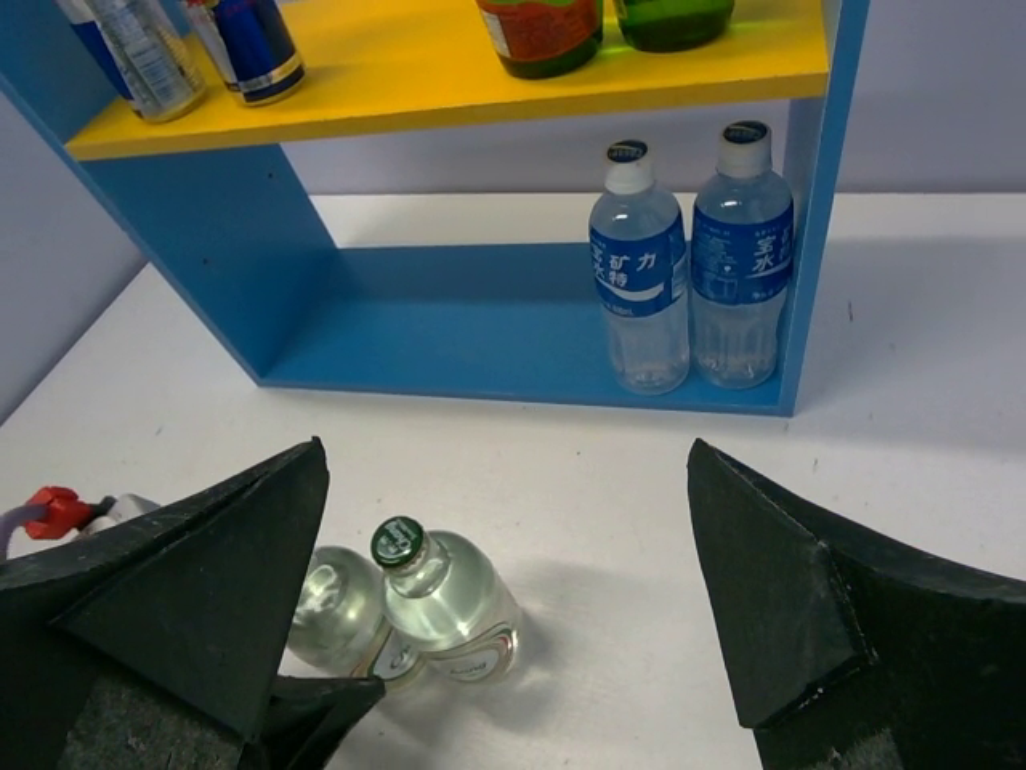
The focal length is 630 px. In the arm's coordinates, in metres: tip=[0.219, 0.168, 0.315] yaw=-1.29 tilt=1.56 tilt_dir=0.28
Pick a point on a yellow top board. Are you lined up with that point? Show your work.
Yellow top board: at (393, 64)
Going straight down, the gripper lands at: (641, 726)
Offset right in the picture: about -0.091 m
Offset up in the picture: about 0.323 m
Picture right, in the arm's axes = (cos(yaw), sin(yaw)) = (cos(-1.29), sin(-1.29)) = (0.277, -0.961)
Picture up, in the arm's axes = (-sin(yaw), cos(yaw)) = (0.961, 0.277)
Move = offset right * picture right + offset up * picture up = -0.091 * (0.277, -0.961) + 0.323 * (0.961, 0.277) = (0.285, 0.177) m
Goal = tip + move = (0.219, 0.168) + (0.285, 0.177) = (0.504, 0.345) m
Distance to move = sqrt(0.285^2 + 0.177^2) = 0.335 m
Lined up (within 0.02 m)? 0.335 >= 0.02, so no
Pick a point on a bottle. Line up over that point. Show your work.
Bottle: at (743, 241)
Going straight down, the gripper lands at: (641, 726)
Offset right in the picture: about 0.104 m
Offset up in the picture: about 0.234 m
Picture right, in the arm's axes = (cos(yaw), sin(yaw)) = (cos(-1.29), sin(-1.29)) = (0.277, -0.961)
Picture up, in the arm's axes = (-sin(yaw), cos(yaw)) = (0.961, 0.277)
Move = offset right * picture right + offset up * picture up = 0.104 * (0.277, -0.961) + 0.234 * (0.961, 0.277) = (0.254, -0.035) m
Goal = tip + move = (0.219, 0.168) + (0.254, -0.035) = (0.473, 0.133) m
Distance to move = sqrt(0.254^2 + (-0.035)^2) = 0.256 m
Lined up to begin with (within 0.02 m)? 0.256 >= 0.02, so no
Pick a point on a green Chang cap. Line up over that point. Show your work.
Green Chang cap: at (396, 541)
Going straight down, the gripper lands at: (641, 726)
Offset right in the picture: about -0.095 m
Offset up in the picture: about 0.053 m
Picture right, in the arm's axes = (cos(yaw), sin(yaw)) = (cos(-1.29), sin(-1.29)) = (0.277, -0.961)
Picture up, in the arm's axes = (-sin(yaw), cos(yaw)) = (0.961, 0.277)
Move = offset right * picture right + offset up * picture up = -0.095 * (0.277, -0.961) + 0.053 * (0.961, 0.277) = (0.025, 0.106) m
Goal = tip + move = (0.219, 0.168) + (0.025, 0.106) = (0.244, 0.274) m
Distance to move = sqrt(0.025^2 + 0.106^2) = 0.109 m
Lined up to begin with (within 0.02 m)? 0.109 >= 0.02, so no
